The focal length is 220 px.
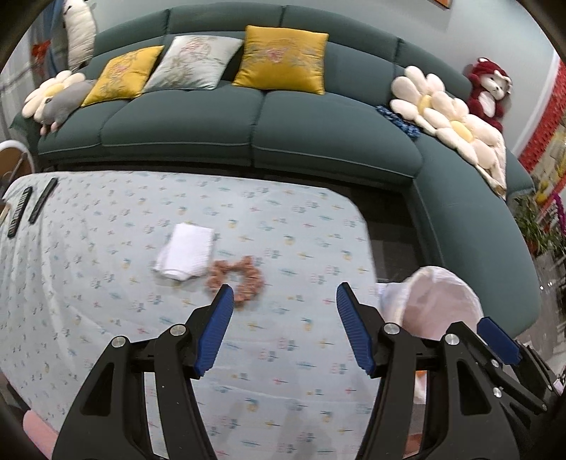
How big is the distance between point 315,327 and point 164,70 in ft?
3.917

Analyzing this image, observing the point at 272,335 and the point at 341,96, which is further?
the point at 341,96

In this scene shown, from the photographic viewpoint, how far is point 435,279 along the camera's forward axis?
0.318m

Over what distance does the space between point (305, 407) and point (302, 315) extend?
13.1 centimetres

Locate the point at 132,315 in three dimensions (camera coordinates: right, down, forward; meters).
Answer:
(-0.215, 0.121, 0.236)

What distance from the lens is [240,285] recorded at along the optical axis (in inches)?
11.08

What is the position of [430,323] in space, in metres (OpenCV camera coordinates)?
(0.344, 0.220, 0.392)

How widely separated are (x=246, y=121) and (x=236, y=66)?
1.631 ft

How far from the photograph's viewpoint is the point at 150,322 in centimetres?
23.7

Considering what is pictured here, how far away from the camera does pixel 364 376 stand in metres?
0.234

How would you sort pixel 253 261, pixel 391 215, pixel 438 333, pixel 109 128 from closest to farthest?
1. pixel 253 261
2. pixel 438 333
3. pixel 109 128
4. pixel 391 215

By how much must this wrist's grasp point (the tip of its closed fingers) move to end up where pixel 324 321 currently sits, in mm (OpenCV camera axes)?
(56, 93, 149)

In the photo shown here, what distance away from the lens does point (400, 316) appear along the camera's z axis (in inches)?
10.21

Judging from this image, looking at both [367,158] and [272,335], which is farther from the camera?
[367,158]

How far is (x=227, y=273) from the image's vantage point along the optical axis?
0.303 metres

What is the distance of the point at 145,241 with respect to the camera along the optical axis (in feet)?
1.009

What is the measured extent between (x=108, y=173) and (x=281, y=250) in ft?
1.472

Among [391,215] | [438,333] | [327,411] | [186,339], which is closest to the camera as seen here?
[186,339]

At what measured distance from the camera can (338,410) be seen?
0.203 metres

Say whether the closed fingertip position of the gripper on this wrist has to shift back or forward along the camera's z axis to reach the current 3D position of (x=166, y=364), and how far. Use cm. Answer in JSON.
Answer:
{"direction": "back", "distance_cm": 7.4}

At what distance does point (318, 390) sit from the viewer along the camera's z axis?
220 millimetres

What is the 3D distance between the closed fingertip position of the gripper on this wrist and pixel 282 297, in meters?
0.173

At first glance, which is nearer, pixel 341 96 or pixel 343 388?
pixel 343 388

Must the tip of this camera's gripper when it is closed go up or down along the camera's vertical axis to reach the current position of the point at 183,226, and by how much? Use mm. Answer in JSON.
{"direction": "up", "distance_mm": 39}

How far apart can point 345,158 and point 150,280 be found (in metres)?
0.720

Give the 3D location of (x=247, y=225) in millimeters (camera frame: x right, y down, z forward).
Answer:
(-61, -7, 357)

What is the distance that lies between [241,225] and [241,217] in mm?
18
